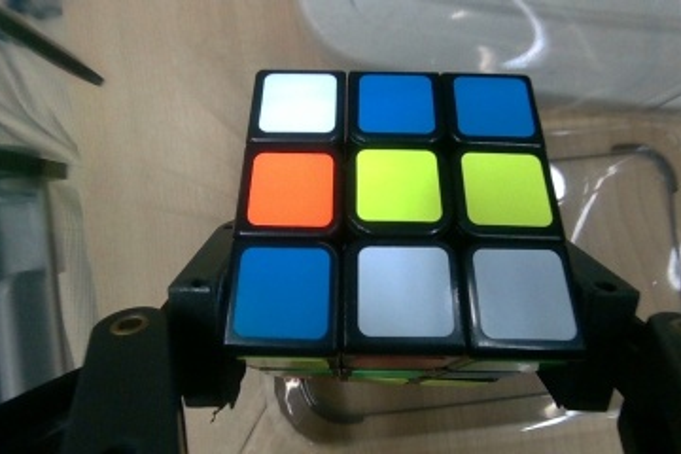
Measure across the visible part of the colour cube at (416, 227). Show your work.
Physical span ≈ 6.2 cm
Edge pixels: (235, 225), (562, 230)
Apparent span = √((562 − 235)² + (230 − 225)²) = 327 px
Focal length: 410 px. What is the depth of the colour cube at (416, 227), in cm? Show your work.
Distance = focal length × physical span ÷ apparent span = 410 × 6.2 ÷ 327 = 7.8 cm
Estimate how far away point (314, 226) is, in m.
0.077
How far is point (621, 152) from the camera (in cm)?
17.9
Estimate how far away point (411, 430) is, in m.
0.180
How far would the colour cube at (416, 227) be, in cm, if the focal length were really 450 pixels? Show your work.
Distance = focal length × physical span ÷ apparent span = 450 × 6.2 ÷ 327 = 8.5 cm
